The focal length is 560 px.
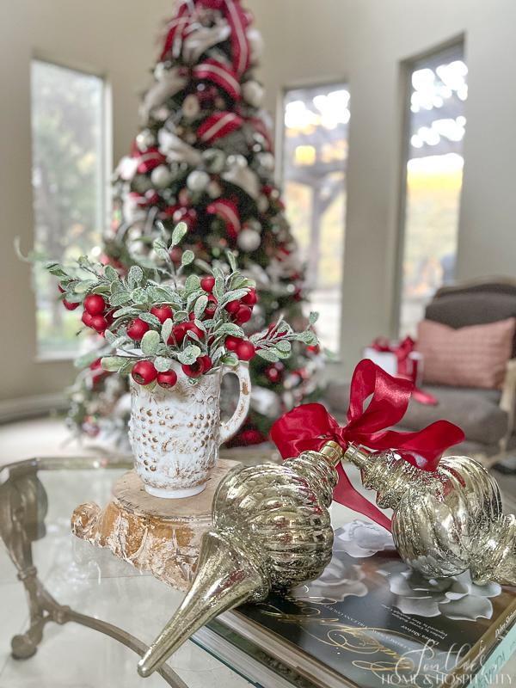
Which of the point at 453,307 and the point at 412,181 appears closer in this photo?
the point at 453,307

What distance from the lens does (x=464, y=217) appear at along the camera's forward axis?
128 inches

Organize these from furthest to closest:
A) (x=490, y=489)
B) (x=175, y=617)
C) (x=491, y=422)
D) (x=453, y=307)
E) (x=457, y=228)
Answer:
(x=457, y=228) > (x=453, y=307) > (x=491, y=422) > (x=490, y=489) > (x=175, y=617)

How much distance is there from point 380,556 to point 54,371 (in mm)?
3264

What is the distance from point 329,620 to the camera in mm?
581

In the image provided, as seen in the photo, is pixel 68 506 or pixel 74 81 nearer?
pixel 68 506

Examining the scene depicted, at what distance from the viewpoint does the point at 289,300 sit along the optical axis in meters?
2.38

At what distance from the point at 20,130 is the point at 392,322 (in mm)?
2622

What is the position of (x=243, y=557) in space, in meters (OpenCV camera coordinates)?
(-0.01, 0.21, 0.54)

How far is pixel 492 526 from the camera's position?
0.63 meters

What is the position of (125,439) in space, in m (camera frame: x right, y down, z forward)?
(-0.64, 0.46, 2.74)

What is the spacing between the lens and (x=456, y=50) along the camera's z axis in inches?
133

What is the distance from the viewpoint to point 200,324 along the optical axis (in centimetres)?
66

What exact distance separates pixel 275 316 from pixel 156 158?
0.81m

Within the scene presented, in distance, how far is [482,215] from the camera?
318 centimetres

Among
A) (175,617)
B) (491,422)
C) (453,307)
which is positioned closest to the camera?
(175,617)

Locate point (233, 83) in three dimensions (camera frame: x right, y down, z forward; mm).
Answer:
(-99, -1047, 2271)

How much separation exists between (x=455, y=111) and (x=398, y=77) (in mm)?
428

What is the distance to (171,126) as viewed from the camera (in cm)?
233

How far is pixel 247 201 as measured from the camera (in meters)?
2.36

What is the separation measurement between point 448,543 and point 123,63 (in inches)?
155

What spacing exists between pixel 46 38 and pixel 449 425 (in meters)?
3.69
